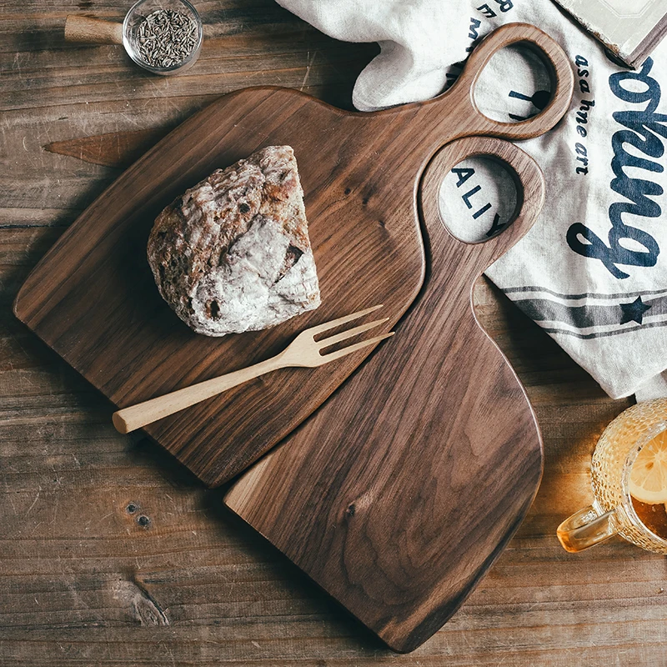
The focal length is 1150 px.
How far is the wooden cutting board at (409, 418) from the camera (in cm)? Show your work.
Endpoints: (542, 172), (299, 567)
Real size: about 30.9 cm
Apparent size = sqrt((542 - 299)^2 + (567 - 172)^2) = 464 px
Distance = focal length * real size / apparent size = 1150 * 30.9 / 464 = 76.6 cm
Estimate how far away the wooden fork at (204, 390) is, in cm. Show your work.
Endpoints: (112, 422), (387, 320)
Real size: about 19.3 cm
Apparent size = sqrt((387 - 112)^2 + (422 - 320)^2) = 293 px
Distance = focal length * real size / apparent size = 1150 * 19.3 / 293 = 75.8 cm
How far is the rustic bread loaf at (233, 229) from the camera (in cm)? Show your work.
Endpoints: (215, 170), (250, 332)
Real size: about 10.4 cm
Apparent size = sqrt((250 - 215)^2 + (332 - 170)^2) = 166 px
Distance = focal length * real size / apparent size = 1150 * 10.4 / 166 = 72.0 cm
